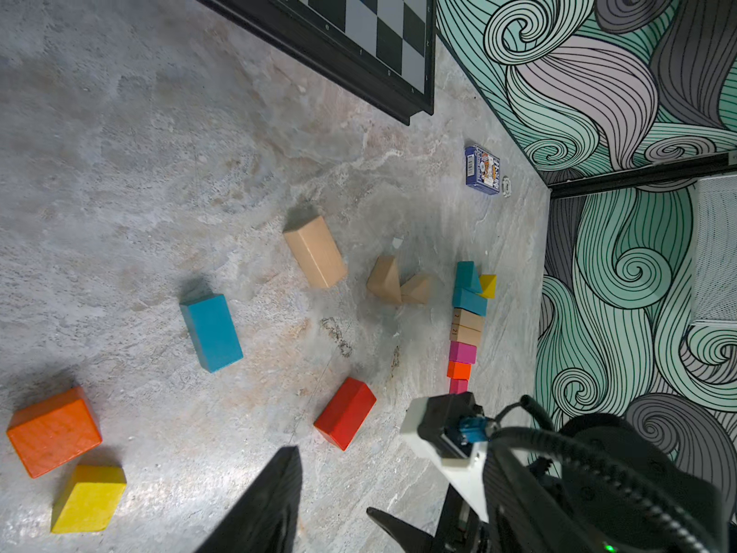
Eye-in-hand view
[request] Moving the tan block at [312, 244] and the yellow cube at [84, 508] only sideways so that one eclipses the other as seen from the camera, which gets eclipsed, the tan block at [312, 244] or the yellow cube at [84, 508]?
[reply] the tan block
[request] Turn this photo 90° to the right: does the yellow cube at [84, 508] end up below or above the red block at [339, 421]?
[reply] above
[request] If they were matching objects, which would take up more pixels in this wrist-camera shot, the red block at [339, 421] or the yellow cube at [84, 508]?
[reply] the yellow cube
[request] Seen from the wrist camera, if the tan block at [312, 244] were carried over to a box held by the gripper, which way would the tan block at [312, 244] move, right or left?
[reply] right
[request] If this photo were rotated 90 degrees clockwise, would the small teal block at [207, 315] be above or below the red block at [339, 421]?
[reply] above
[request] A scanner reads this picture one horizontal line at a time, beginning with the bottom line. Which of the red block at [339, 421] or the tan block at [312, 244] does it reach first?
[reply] the red block
